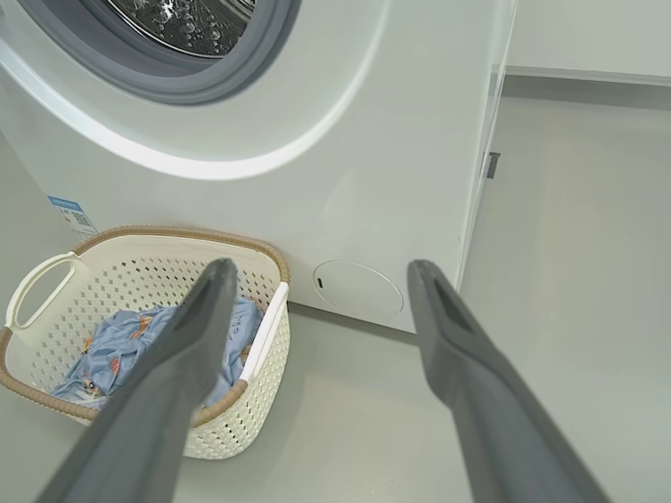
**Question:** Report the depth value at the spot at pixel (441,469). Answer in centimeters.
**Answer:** 44.7 centimeters

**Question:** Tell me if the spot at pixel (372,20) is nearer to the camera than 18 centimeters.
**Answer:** no

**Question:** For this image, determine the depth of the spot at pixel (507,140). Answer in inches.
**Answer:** 34.6 inches

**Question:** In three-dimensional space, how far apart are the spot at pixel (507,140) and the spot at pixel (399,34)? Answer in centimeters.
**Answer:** 64.0 centimeters

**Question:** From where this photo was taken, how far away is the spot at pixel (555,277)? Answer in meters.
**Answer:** 0.622 meters

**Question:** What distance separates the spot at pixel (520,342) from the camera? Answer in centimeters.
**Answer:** 54.9 centimeters

